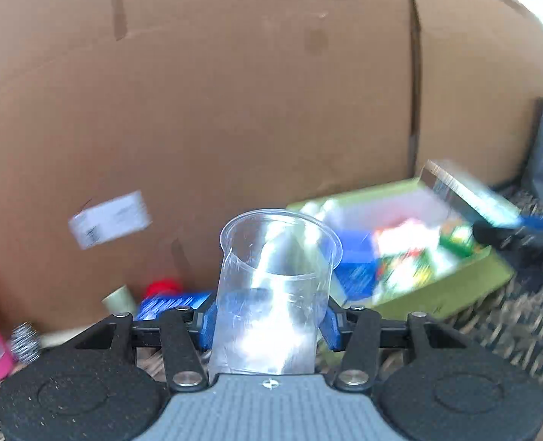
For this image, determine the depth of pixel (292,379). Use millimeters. Roughly 62 millimeters.
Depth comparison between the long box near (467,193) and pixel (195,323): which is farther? The more distant is the long box near (467,193).
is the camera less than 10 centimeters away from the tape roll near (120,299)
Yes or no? No
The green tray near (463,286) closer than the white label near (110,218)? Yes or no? Yes
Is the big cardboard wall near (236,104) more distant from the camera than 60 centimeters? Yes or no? No
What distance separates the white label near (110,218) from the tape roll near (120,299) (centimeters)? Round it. Roughly 9 centimeters.
